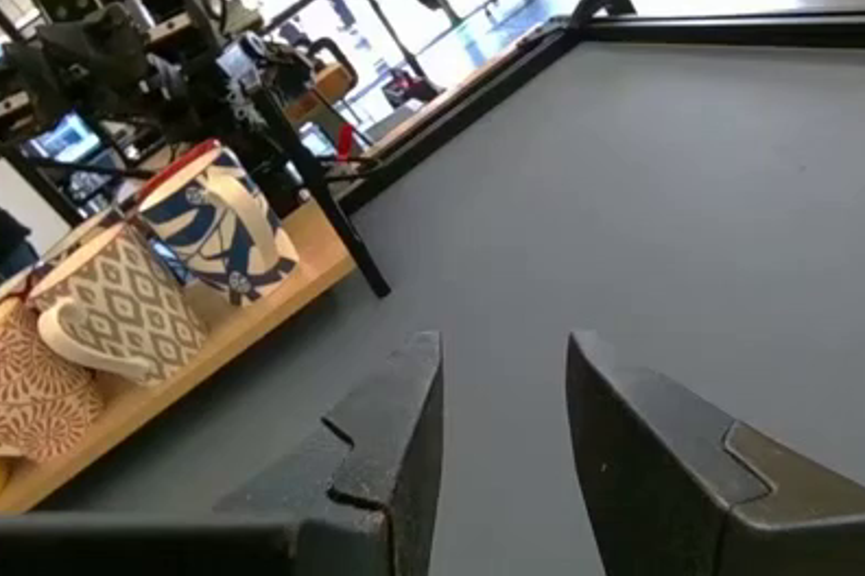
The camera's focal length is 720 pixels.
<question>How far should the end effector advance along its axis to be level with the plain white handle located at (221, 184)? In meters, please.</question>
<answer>Close to 0.375 m.</answer>
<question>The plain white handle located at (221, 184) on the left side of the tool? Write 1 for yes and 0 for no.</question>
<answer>1</answer>
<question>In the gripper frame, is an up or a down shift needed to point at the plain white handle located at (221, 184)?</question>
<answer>Move the gripper down.</answer>
